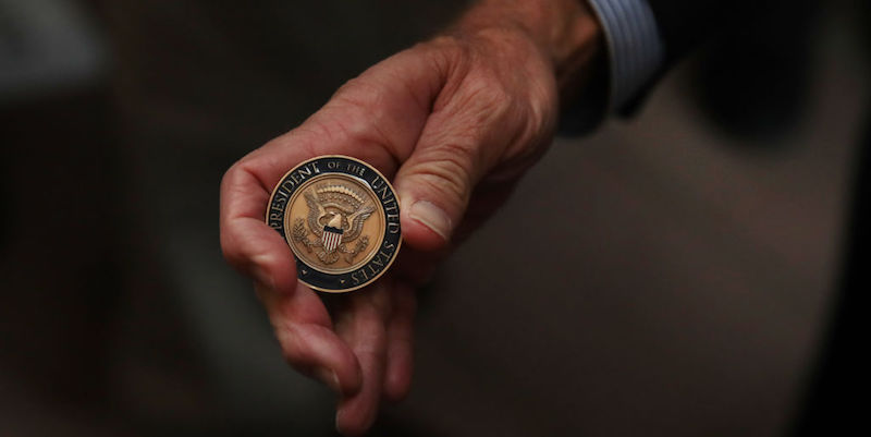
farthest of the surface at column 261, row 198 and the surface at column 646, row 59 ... the surface at column 646, row 59
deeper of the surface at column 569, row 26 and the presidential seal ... the surface at column 569, row 26
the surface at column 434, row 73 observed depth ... 0.428 m
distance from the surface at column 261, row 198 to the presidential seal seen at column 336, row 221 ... 0.026 m
